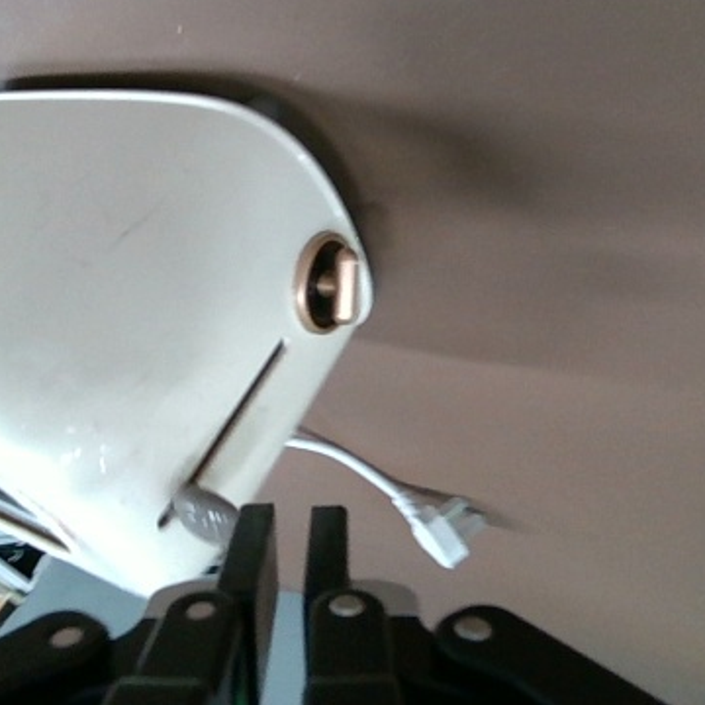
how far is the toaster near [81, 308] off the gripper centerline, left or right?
It's 7.0 cm to the left.

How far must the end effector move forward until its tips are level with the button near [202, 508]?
About 6.7 cm.

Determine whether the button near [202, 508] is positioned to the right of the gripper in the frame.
no

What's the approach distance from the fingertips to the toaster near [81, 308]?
Roughly 7.8 cm ahead of the tips.

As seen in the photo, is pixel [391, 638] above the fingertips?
No.

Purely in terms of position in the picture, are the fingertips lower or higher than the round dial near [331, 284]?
In the picture, the fingertips appear lower than the round dial near [331, 284].

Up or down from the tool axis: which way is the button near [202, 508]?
The gripper should go down.

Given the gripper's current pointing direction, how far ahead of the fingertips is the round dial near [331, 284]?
About 13.7 cm, forward only.

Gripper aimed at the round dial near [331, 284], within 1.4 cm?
no

